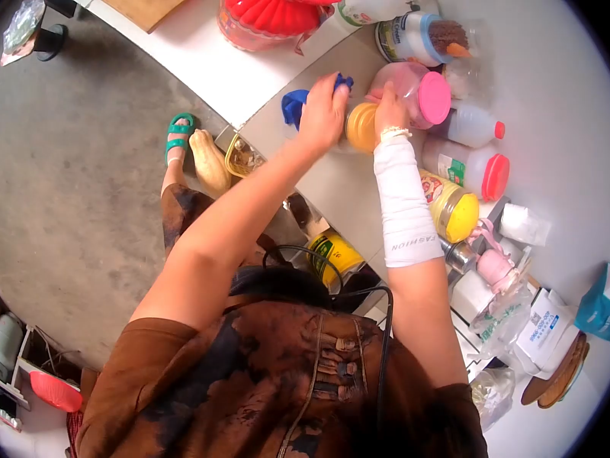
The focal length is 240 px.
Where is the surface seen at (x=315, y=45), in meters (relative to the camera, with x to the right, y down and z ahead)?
(0.032, -0.390, 0.388)

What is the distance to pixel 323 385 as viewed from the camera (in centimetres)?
17.9

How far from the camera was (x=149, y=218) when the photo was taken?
3.226 ft

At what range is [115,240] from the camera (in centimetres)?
95.3

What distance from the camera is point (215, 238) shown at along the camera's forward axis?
0.26m

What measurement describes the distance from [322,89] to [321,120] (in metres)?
0.06

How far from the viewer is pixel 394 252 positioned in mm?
314

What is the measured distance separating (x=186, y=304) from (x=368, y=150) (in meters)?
0.34

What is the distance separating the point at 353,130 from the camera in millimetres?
341

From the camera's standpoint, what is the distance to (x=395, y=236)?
31.2 centimetres

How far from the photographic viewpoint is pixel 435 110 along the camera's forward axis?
0.40 metres

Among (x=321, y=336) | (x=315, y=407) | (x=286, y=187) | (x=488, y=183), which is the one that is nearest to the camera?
(x=315, y=407)

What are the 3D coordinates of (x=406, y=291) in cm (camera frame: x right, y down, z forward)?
(14.0, 8.4, 29.2)

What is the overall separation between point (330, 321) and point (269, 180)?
0.618 ft

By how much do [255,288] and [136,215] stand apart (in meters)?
0.94

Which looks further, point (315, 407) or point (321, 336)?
point (321, 336)

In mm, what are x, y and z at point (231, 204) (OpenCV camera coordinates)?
(-89, -30, 274)

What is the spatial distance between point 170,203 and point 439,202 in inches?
30.26

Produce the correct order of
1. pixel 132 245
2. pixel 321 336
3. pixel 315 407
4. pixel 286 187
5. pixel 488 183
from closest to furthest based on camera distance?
pixel 315 407 < pixel 321 336 < pixel 286 187 < pixel 488 183 < pixel 132 245

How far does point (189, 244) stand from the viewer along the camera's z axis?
25.0 cm

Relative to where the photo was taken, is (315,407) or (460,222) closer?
(315,407)

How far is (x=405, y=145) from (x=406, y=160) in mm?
23
